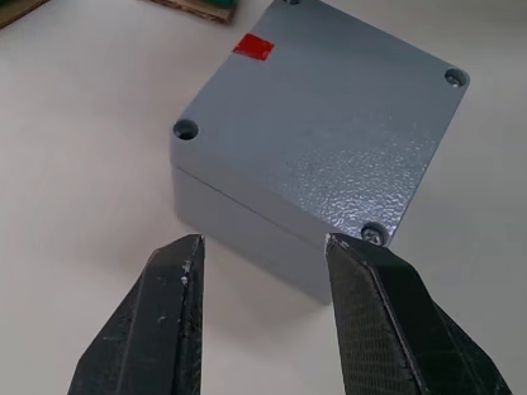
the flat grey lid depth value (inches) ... 6
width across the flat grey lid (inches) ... 3
